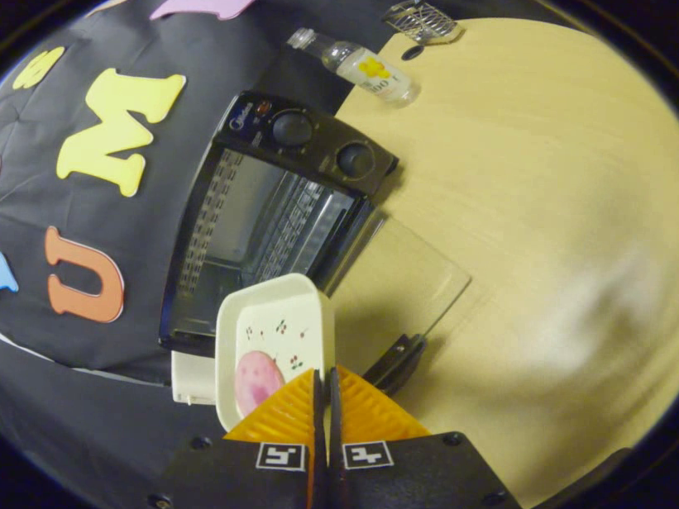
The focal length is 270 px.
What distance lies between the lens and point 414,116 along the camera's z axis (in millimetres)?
299

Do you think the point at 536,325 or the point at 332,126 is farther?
the point at 332,126

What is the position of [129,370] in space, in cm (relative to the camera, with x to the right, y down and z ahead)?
(-83.2, 51.8, 70.9)

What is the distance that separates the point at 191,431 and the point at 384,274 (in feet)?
2.50

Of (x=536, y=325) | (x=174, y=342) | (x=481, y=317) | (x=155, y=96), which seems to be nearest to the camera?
(x=536, y=325)

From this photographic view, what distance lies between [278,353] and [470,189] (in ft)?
0.74

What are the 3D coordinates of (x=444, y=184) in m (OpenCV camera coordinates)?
(0.105, -0.079, 0.241)

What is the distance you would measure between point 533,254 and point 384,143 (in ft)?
0.86

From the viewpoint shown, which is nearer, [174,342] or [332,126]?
[332,126]

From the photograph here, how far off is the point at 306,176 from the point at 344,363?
0.23 m

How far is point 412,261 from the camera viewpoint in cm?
25.1

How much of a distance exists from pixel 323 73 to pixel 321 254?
0.57 metres

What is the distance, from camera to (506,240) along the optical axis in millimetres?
177

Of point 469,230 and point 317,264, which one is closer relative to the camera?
point 469,230

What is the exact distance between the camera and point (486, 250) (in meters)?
0.19

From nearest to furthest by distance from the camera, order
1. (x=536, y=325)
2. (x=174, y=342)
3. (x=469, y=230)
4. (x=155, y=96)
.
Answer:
(x=536, y=325) → (x=469, y=230) → (x=174, y=342) → (x=155, y=96)

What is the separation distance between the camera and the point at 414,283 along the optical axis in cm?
24.0

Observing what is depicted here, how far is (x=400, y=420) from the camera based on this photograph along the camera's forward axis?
8.4 cm

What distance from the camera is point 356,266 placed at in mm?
316

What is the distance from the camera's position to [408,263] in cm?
25.3

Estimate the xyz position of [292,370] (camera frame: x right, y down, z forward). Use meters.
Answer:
(-0.032, 0.091, 0.165)

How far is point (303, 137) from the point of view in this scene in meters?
0.22

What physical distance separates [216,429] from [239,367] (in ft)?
2.08
